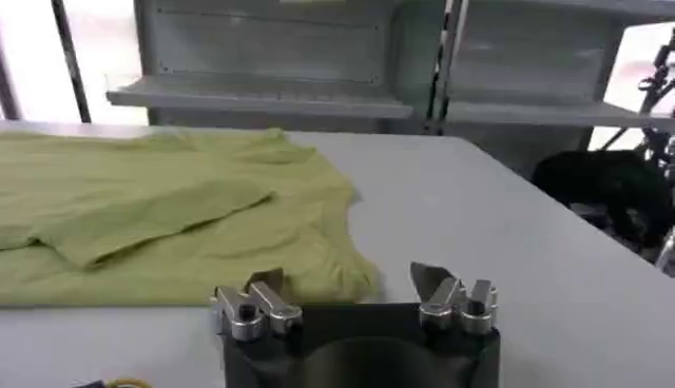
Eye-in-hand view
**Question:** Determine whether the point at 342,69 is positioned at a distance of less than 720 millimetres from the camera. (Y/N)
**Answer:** N

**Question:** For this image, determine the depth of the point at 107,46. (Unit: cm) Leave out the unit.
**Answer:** 144.6

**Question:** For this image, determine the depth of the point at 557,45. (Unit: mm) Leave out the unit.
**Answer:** 1451

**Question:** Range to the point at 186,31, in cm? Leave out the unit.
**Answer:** 127.0

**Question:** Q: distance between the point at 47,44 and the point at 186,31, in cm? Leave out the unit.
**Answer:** 67.8

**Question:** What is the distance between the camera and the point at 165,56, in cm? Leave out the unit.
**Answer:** 129.8

